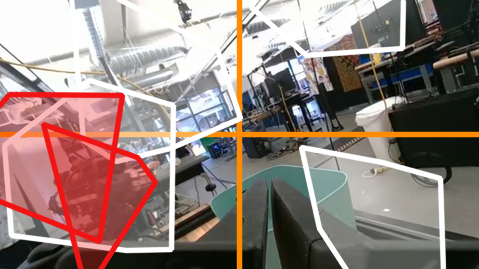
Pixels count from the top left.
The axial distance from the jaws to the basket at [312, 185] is 328 millimetres.
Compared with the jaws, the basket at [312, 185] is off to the right.
